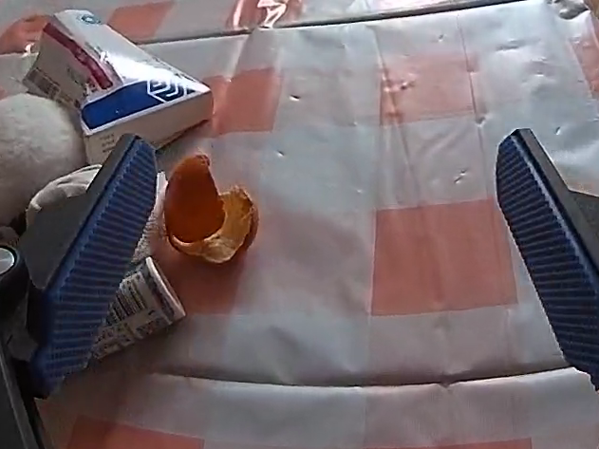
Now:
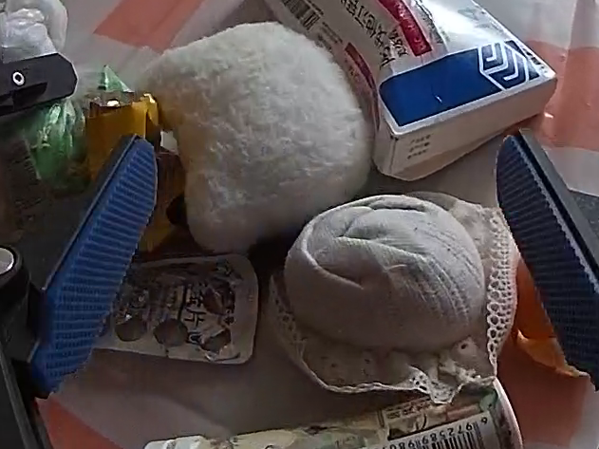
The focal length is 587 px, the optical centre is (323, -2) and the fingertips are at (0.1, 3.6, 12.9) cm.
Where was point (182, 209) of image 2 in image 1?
out of view
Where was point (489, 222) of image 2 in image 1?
[162, 180]
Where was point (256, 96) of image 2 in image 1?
[6, 126]
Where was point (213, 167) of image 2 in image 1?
out of view
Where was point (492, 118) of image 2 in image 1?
[166, 122]
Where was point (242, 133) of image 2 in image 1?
out of view
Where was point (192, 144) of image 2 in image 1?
out of view
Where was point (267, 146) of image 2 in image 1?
[11, 150]
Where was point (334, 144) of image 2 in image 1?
[53, 146]
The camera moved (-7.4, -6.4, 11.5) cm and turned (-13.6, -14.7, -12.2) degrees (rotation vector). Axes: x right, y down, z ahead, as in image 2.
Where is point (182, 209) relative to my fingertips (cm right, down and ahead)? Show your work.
In image 1: out of view, so can't triangulate
Depth by eye ≈ 19.6 cm
Right of the camera ≈ -5.0 cm
Down from the camera ≈ 7.6 cm
Offset = (right, down, depth) - fingertips = (-5.0, 7.6, 19.6) - (0.1, 3.6, 12.9) = (-5.1, 4.0, 6.7) cm
Between the fingers? no
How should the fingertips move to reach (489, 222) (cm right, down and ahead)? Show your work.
In image 1: (162, 180)
Lens distortion: large, but it has little effect on this depth
Without the rotation = (162, 180) rotated by (13.6, 14.7, 12.2) degrees = (301, 12)
Disparity in y = 12 - 222 = -210 px
Pixels from centre = 12 - (-2) = 14 px
Depth = (focal length * move down - pixels from centre * move ahead) / disparity = (587 * (-6.4) - 14 * 11.5) / (-210) = (-3756.8 - 161) / (-210) = -3917.8 / (-210) = 18.7 cm
Right of the camera ≈ 5.7 cm
Down from the camera ≈ 7.8 cm
Offset = (right, down, depth) - fingertips = (5.7, 7.8, 18.7) - (0.1, 3.6, 12.9) = (5.6, 4.2, 5.8) cm
Between the fingers? no
